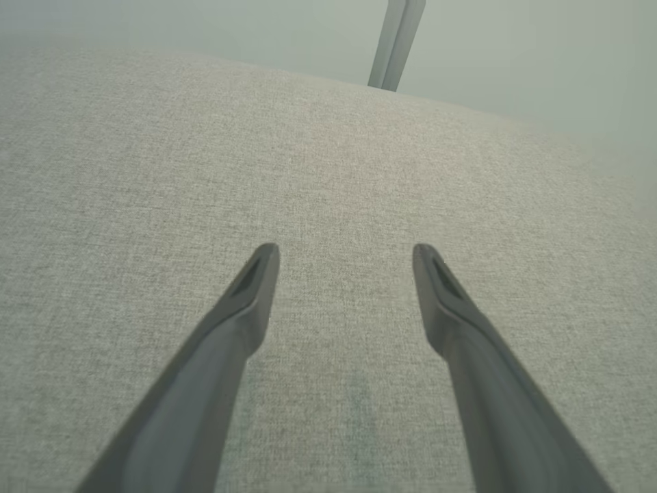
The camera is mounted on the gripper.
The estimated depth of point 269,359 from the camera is 14.7 cm.
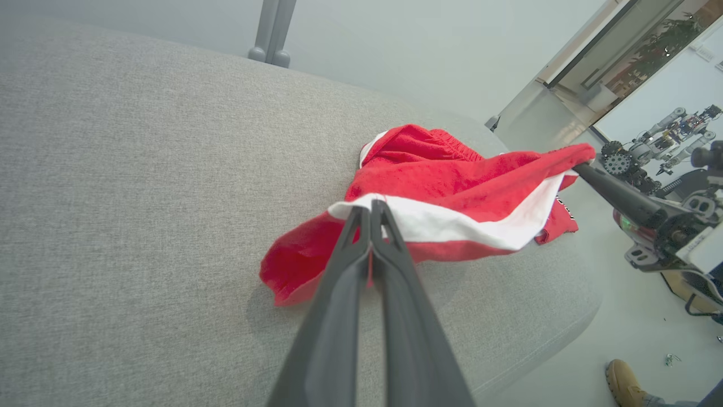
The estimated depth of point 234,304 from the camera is 20.0 cm.
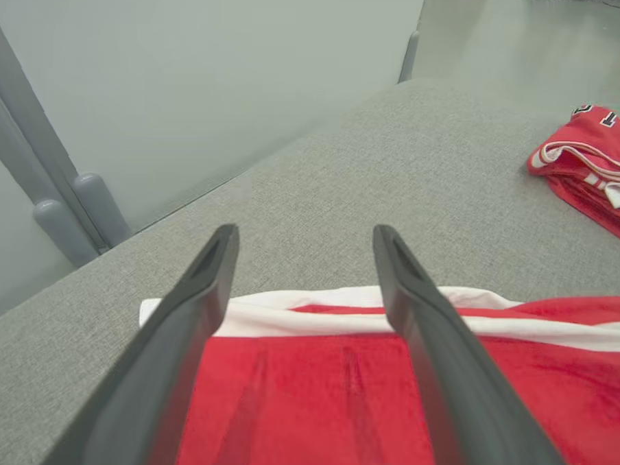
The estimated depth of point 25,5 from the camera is 31.9 cm.
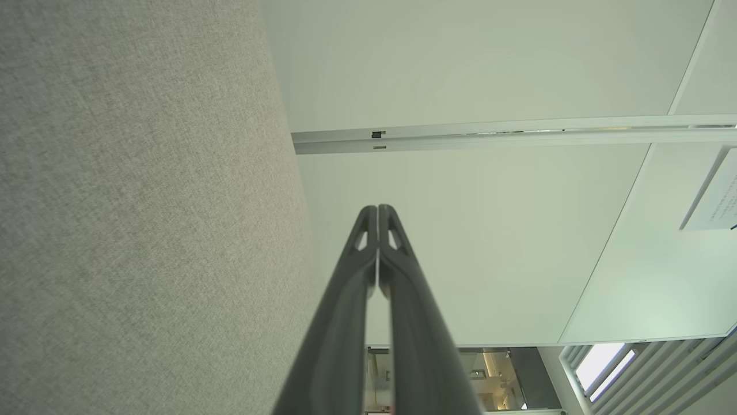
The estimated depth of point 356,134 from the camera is 74.2 cm.
